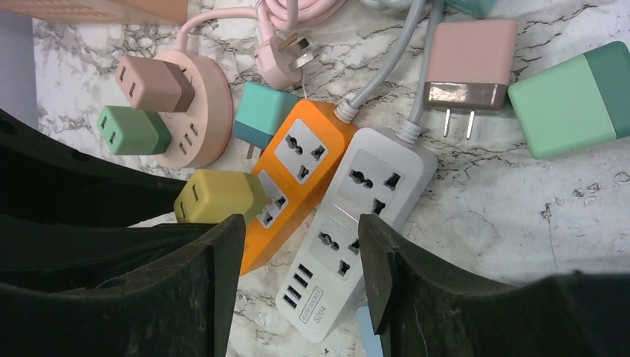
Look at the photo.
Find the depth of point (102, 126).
approximately 27.5 centimeters
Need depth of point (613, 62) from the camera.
approximately 13.7 centimeters
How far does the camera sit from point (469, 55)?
approximately 16.5 centimeters
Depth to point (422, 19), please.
approximately 20.0 centimeters
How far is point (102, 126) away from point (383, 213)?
approximately 24.9 centimeters
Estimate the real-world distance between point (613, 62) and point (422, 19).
approximately 10.1 centimeters
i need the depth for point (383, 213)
approximately 19.5 centimeters
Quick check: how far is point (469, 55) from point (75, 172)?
approximately 21.1 centimeters
